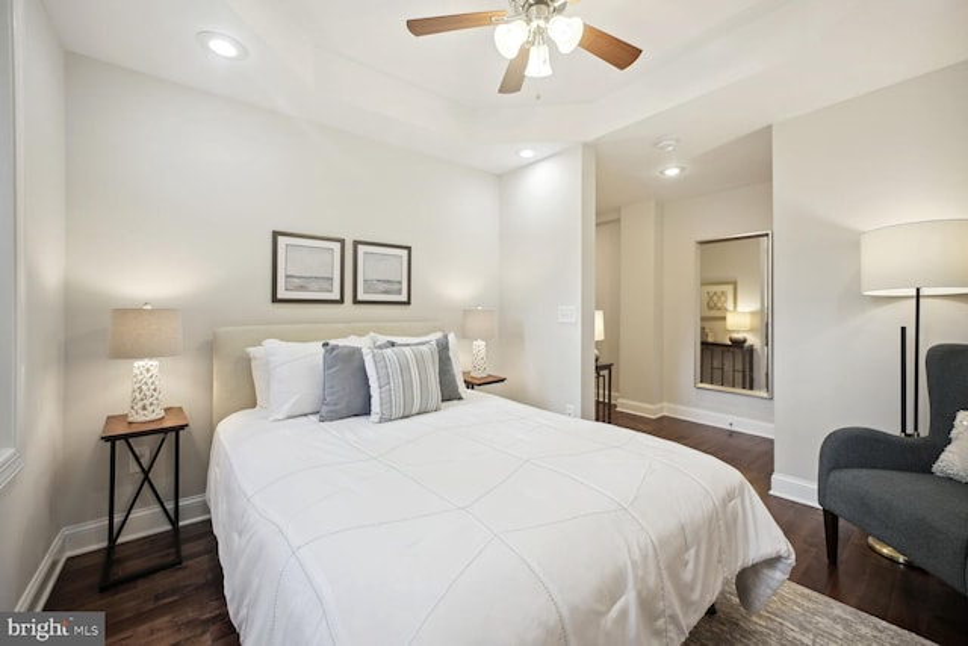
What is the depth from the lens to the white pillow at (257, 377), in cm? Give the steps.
Opposite edges: (255, 346), (266, 408)
Actual size across the view ≈ 36.7 cm
Size in pixels = √((266 − 255)² + (408 − 346)²) = 63 px
Focal length ≈ 390 px
Depth = focal length × actual size ÷ size in pixels = 390 × 36.7 ÷ 63 = 227.2 cm
